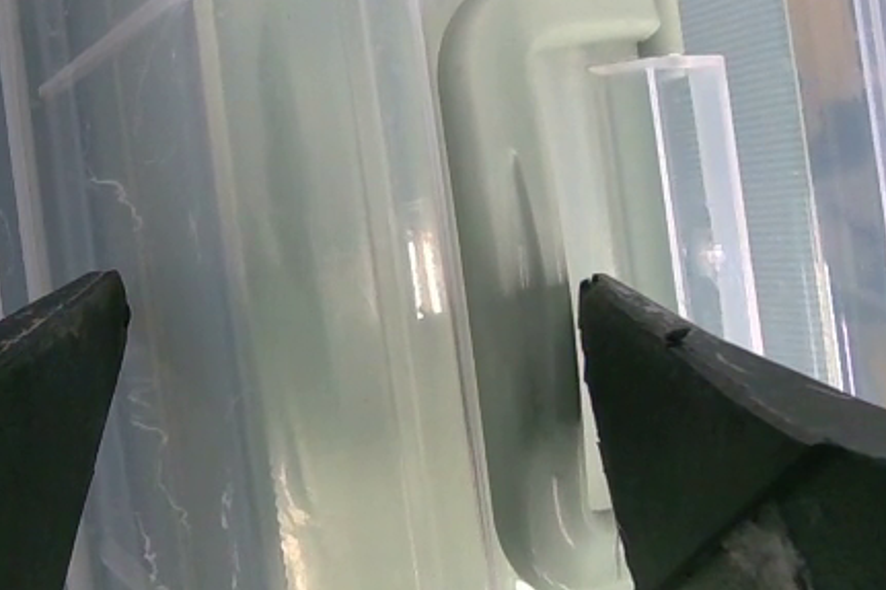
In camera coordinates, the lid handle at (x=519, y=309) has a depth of 148 mm.
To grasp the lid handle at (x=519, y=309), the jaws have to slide right.
